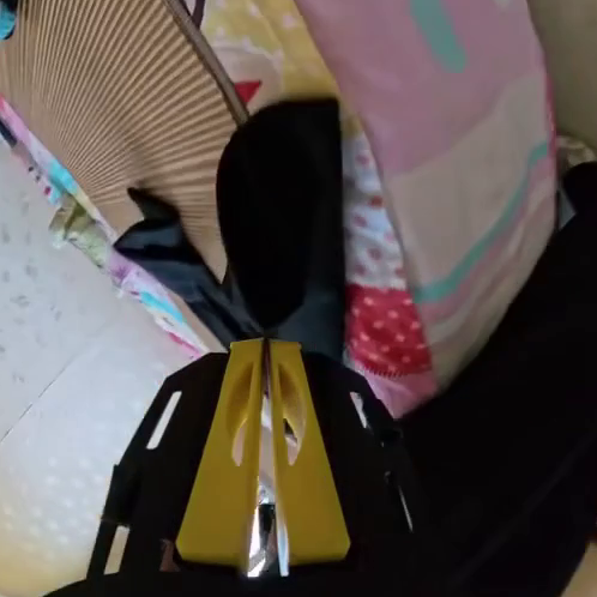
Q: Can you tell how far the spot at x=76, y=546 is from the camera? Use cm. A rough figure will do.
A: 142 cm
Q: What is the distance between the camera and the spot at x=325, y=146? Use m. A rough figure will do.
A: 0.16 m
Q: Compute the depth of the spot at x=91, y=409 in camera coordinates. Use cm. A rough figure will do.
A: 142 cm
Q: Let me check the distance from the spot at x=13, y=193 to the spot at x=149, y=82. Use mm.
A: 1336 mm
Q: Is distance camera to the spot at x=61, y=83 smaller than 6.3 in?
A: No
